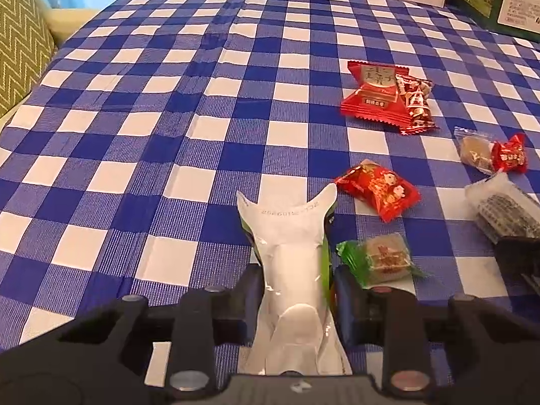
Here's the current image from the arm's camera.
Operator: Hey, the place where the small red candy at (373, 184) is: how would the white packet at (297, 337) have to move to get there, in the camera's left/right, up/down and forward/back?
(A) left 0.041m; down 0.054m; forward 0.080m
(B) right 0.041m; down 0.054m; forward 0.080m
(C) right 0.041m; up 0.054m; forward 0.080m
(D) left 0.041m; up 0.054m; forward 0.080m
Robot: C
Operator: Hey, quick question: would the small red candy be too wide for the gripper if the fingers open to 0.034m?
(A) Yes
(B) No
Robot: B
